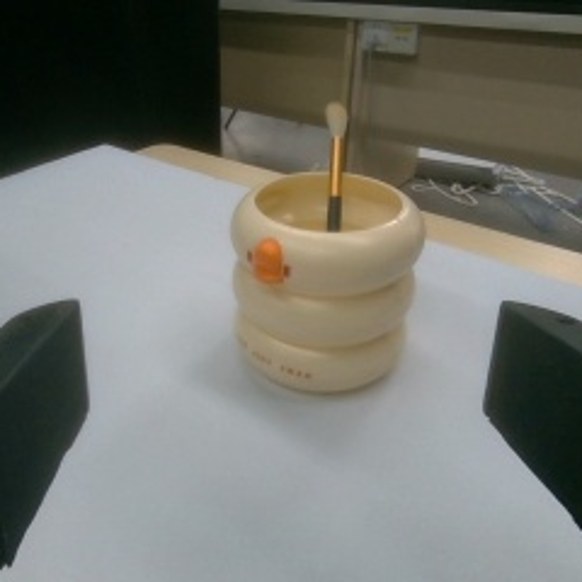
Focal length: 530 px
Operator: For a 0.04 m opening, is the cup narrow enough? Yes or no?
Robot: no
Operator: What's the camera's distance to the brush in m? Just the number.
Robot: 0.303
